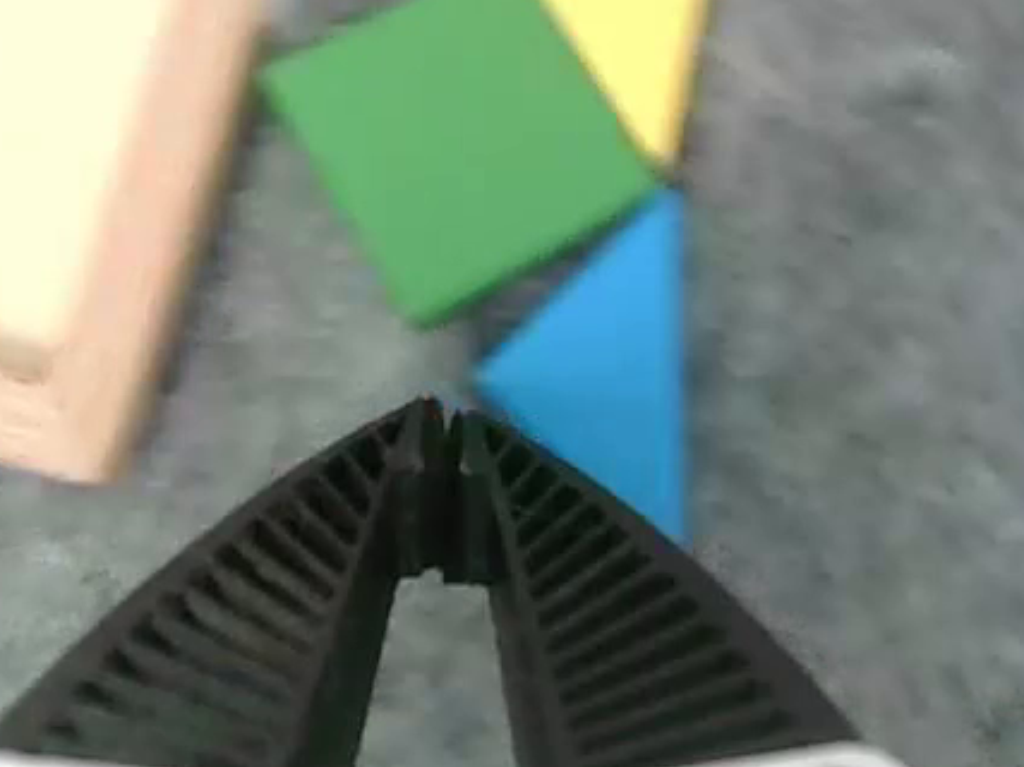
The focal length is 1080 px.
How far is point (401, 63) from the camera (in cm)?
13.2
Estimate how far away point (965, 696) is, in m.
0.137
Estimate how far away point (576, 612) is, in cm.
9.4
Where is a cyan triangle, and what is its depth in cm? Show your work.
Location: (600, 372)
Endpoints: (478, 369), (681, 365)
Span in pixels = sqrt((681 - 478)^2 + (369 - 365)^2) = 203 px
Actual span ≈ 2.5 cm
Distance = focal length * actual span / span in pixels = 1080 * 2.5 / 203 = 13.3 cm
